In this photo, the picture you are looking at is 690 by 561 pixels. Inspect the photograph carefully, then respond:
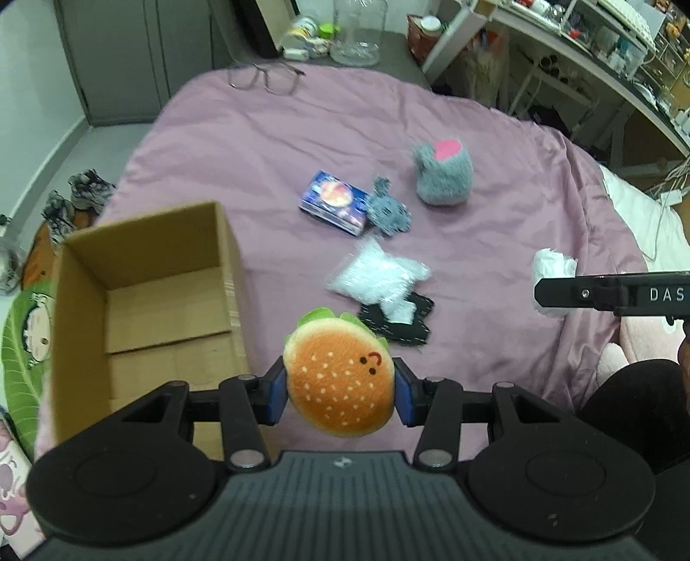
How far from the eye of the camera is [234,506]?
4.5cm

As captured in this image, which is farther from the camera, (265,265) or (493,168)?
(493,168)

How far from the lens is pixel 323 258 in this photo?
324 mm

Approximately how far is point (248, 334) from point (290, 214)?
0.159m

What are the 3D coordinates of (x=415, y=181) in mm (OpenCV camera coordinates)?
(96, -137, 393)

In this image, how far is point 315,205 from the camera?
334 mm

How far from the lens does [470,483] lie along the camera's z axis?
0.050 m

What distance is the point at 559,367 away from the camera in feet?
0.905

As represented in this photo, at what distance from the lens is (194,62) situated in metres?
0.869

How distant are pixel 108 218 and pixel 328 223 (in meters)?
0.272

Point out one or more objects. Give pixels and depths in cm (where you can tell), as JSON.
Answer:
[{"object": "small flat grey plush", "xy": [386, 207], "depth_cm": 33.9}, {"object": "blue printed packet", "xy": [334, 203], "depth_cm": 33.7}, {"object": "burger plush", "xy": [340, 376], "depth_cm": 11.9}, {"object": "clear plastic bag", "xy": [380, 276]}, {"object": "pink bedspread", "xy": [496, 225], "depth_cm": 37.2}, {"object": "cardboard box", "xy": [86, 276], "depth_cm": 23.0}]

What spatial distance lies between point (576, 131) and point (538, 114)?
0.159m

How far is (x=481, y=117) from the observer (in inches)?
19.09

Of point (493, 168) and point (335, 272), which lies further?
point (493, 168)

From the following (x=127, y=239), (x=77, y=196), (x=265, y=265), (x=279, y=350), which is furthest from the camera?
(x=77, y=196)

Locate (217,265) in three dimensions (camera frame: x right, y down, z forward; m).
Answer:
(-0.121, -0.022, 0.298)

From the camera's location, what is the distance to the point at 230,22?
0.479 m

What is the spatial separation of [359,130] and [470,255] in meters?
0.237
